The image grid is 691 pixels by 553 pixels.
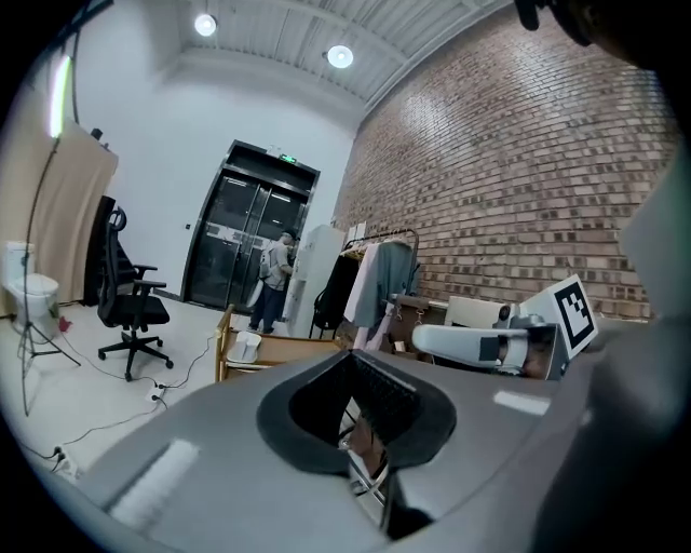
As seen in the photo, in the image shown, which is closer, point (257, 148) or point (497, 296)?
point (497, 296)

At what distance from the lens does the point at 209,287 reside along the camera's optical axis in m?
2.58

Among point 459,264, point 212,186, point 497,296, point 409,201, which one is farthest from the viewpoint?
point 212,186

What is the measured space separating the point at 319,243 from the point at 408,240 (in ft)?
5.09

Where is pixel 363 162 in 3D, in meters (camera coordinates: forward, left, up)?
(2.688, -0.314, 2.068)

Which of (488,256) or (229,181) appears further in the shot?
(229,181)

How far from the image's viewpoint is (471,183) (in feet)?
2.99

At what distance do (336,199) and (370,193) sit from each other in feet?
5.17

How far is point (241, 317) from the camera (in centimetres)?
268.2

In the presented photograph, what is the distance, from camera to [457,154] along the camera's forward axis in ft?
3.37

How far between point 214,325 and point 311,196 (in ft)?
9.87

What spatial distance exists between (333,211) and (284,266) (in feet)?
6.25

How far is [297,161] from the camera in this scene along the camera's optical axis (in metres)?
3.01

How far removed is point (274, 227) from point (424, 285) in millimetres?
3037

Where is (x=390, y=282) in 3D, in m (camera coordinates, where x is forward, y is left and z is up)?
(1.016, -0.279, -0.057)

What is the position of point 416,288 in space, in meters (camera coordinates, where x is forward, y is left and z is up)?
(1.170, -0.526, -0.117)

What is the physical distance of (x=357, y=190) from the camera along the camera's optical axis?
102.04 inches

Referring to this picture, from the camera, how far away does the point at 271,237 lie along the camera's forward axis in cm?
310.4

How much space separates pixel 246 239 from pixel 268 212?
27.65 inches

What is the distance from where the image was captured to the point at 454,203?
1.03 metres

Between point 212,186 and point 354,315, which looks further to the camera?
point 212,186

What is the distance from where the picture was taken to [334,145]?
3.38m

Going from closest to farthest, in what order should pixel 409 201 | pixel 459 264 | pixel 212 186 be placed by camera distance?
pixel 459 264 < pixel 409 201 < pixel 212 186
